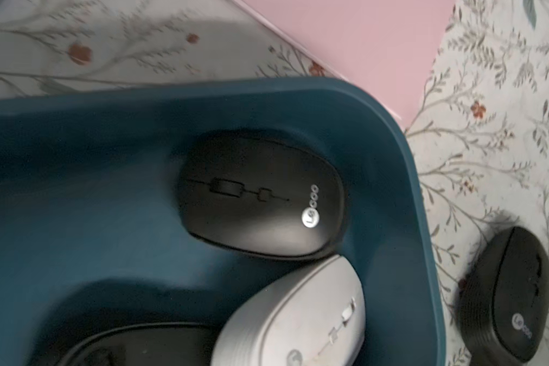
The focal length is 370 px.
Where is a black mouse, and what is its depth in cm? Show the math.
Position in the image: (261, 193)
Opposite edges: (179, 176), (345, 217)
Apparent span = sqrt((345 - 179)^2 + (217 - 176)^2) = 171 px
True span ≈ 8.8 cm
Distance = focal length * true span / apparent span = 370 * 8.8 / 171 = 19.0 cm
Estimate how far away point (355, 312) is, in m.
0.201
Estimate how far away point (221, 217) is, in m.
0.182
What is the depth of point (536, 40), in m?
0.314
